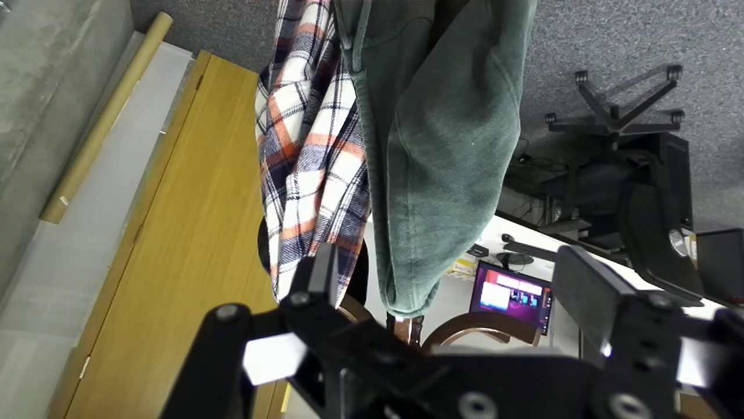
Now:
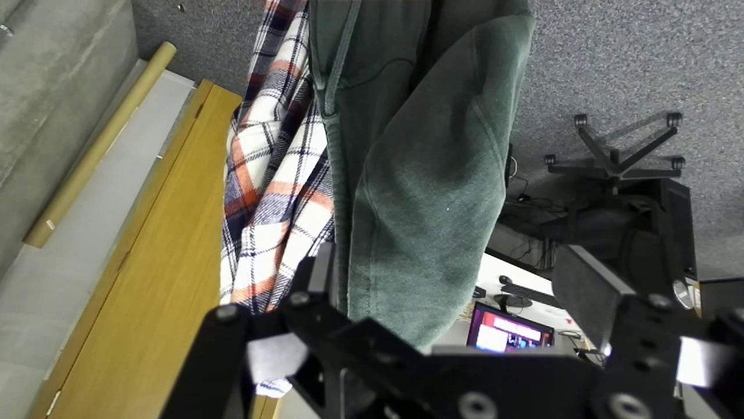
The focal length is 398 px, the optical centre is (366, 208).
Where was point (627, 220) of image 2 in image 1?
[626, 174]
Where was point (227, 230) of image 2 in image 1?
[270, 180]
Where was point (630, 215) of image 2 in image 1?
[630, 169]
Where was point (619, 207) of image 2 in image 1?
[619, 162]
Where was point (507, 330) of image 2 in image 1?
[510, 286]
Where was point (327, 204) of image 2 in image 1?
[358, 153]
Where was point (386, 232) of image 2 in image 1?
[420, 167]
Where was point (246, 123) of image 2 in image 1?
[280, 83]
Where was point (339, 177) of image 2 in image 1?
[369, 127]
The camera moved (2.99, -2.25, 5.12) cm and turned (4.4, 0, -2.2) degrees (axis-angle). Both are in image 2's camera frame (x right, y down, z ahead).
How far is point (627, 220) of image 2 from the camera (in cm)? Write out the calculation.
Match in image 1: (626, 174)
Lens distortion: small
Corrected for the turn = (626, 174) rotated by (-4.4, 0, 2.2) degrees = (626, 215)
Shift in y = 215 − 220 = -5 px, too small to triangulate
Depth by eye ≈ 182.1 cm
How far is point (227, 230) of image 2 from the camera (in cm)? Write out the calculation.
Match in image 1: (270, 180)
Lens distortion: small
Corrected for the turn = (270, 180) rotated by (-4.4, 0, 2.2) degrees = (271, 207)
Shift in x = 271 − 227 = 44 px
Pixels from centre = 271 − 366 = -95 px
Depth = (focal length × move right − pixels from centre × move ahead) ÷ shift = (398 × 2.99 − (-95) × 5.12) ÷ 44 = (1190.02 − (-486.4)) ÷ 44 = 1676.42 ÷ 44 = 38.1 cm
